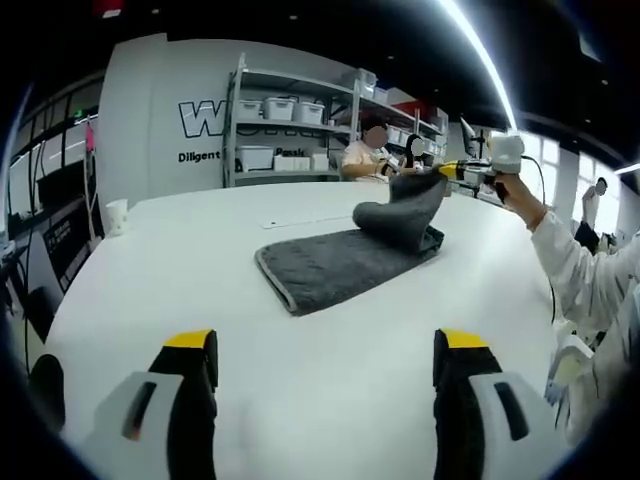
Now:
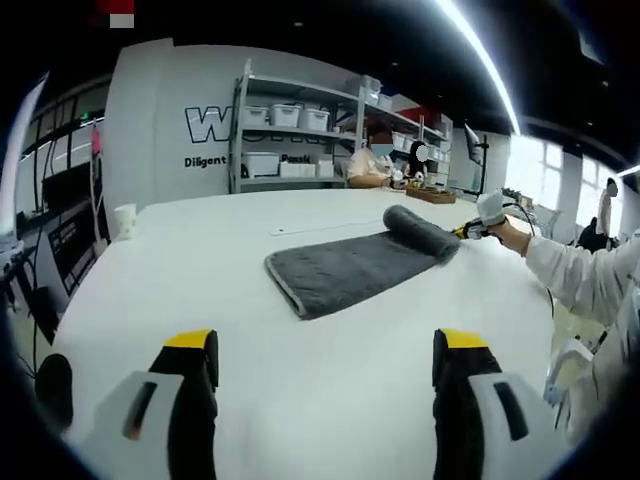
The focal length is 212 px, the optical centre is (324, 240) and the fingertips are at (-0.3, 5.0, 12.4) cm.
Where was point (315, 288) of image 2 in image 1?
[307, 282]
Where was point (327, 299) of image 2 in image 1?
[319, 294]
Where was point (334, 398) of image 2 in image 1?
[328, 399]
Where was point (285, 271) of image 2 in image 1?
[276, 265]
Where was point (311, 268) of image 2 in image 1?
[303, 261]
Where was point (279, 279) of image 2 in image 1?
[269, 273]
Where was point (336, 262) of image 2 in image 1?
[330, 255]
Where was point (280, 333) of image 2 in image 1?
[273, 329]
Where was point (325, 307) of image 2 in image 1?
[317, 302]
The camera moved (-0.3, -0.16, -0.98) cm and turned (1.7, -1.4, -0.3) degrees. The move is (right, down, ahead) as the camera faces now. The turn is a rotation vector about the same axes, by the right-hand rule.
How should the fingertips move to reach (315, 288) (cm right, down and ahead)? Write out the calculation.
Match in image 1: (307, 282)
Lens distortion: small
With the camera's turn undone = (307, 282) rotated by (-1.7, 1.4, 0.3) degrees = (312, 288)
Parallax in x = 312 - 315 = -3 px, too small to triangulate
Estimated depth ≈ 28.4 cm
Right of the camera ≈ -1.2 cm
Down from the camera ≈ 6.6 cm
Offset = (right, down, depth) - fingertips = (-1.2, 6.6, 28.4) - (-0.3, 5.0, 12.4) = (-0.9, 1.6, 16.0) cm
Between the fingers? no
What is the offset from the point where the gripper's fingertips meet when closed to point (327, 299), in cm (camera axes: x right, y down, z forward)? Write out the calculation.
Match in image 1: (319, 294)
Lens distortion: small
With the camera's turn undone = (319, 294) rotated by (-1.7, 1.4, 0.3) degrees = (324, 301)
Parallax in x = 324 - 327 = -3 px, too small to triangulate
Estimated depth ≈ 26.1 cm
Right of the camera ≈ 0.4 cm
Down from the camera ≈ 7.5 cm
Offset = (right, down, depth) - fingertips = (0.4, 7.5, 26.1) - (-0.3, 5.0, 12.4) = (0.7, 2.5, 13.7) cm
Between the fingers? no
